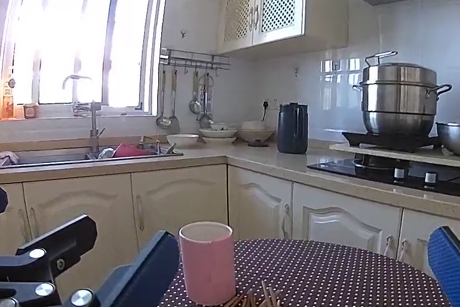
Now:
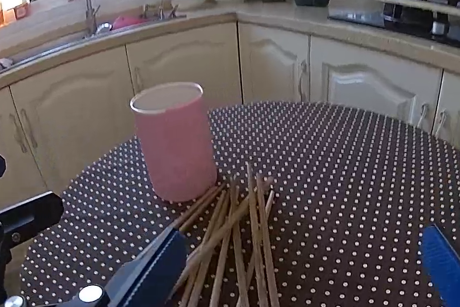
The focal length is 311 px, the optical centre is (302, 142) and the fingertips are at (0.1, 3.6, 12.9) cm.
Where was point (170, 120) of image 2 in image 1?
[210, 249]
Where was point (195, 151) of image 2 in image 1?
[225, 271]
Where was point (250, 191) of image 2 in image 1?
[266, 297]
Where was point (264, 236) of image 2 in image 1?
out of view
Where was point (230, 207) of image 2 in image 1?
out of view
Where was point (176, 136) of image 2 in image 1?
[213, 260]
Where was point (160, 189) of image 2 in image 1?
[195, 296]
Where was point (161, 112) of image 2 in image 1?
[207, 242]
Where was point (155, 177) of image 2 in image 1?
[193, 287]
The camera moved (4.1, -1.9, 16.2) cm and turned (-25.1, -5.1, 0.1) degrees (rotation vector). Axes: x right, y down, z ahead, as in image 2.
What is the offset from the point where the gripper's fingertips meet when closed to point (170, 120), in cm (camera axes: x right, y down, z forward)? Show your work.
In image 1: (210, 249)
Lens distortion: large, but it has little effect on this depth
Without the rotation = (210, 249) rotated by (25.1, 5.1, -0.1) degrees = (244, 108)
Disparity in x = 244 - 170 = 74 px
Pixels from centre = 244 - 302 = -58 px
Depth = (focal length * move right - pixels from centre * move ahead) / disparity = (311 * 4.1 - (-58) * 16.2) / 74 = (1275.1 - (-939.6)) / 74 = 2214.7 / 74 = 29.9 cm
Right of the camera ≈ -13.7 cm
Down from the camera ≈ -2.3 cm
From the fingertips = (right, down, depth) - fingertips = (-13.7, -2.3, 29.9) - (0.1, 3.6, 12.9) = (-13.8, -5.9, 17.0) cm
Would the fingertips close on that exact spot? no
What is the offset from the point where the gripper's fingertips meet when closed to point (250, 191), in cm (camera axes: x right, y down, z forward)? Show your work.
In image 1: (266, 297)
Lens distortion: too large to triangulate
Estimated depth ≈ 34.8 cm
Right of the camera ≈ -6.0 cm
Down from the camera ≈ 5.6 cm
From the fingertips = (right, down, depth) - fingertips = (-6.0, 5.6, 34.8) - (0.1, 3.6, 12.9) = (-6.1, 2.0, 21.9) cm
Would the fingertips close on that exact spot? no
